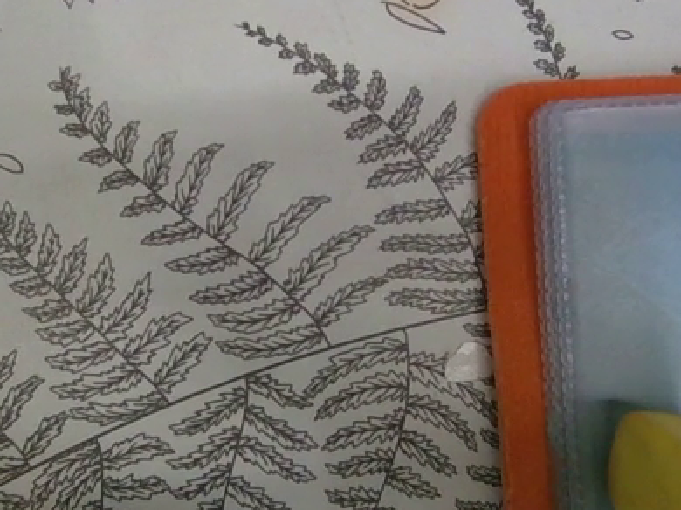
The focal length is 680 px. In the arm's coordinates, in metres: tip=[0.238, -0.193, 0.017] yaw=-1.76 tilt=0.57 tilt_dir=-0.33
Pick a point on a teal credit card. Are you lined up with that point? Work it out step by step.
Teal credit card: at (673, 199)
Going straight down, the gripper lands at: (267, 445)
Offset right in the picture ≈ 0.059 m
Offset up in the picture ≈ 0.034 m
Picture right, in the arm's axes = (cos(yaw), sin(yaw)) = (cos(-1.76), sin(-1.76)) = (-0.188, -0.982)
Picture up, in the arm's axes = (-sin(yaw), cos(yaw)) = (0.982, -0.188)
Move = offset right * picture right + offset up * picture up = 0.059 * (-0.188, -0.982) + 0.034 * (0.982, -0.188) = (0.022, -0.064) m
Goal = tip + move = (0.238, -0.193) + (0.022, -0.064) = (0.260, -0.257) m
Distance to move = sqrt(0.022^2 + (-0.064)^2) = 0.068 m
Lined up (within 0.02 m)? 0.068 >= 0.02, so no
